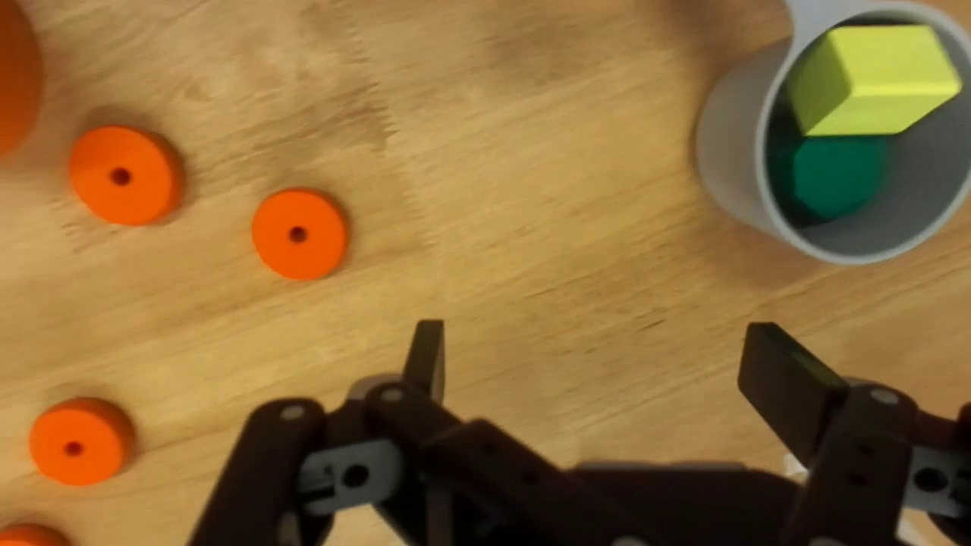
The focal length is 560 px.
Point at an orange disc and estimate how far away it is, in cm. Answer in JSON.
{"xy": [298, 221], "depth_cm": 21.9}
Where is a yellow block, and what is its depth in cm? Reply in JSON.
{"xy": [875, 76], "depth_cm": 17.6}
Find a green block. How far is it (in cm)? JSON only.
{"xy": [828, 169], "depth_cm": 21.2}
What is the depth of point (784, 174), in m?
0.21
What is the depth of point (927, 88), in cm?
17.6
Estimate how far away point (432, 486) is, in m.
0.10
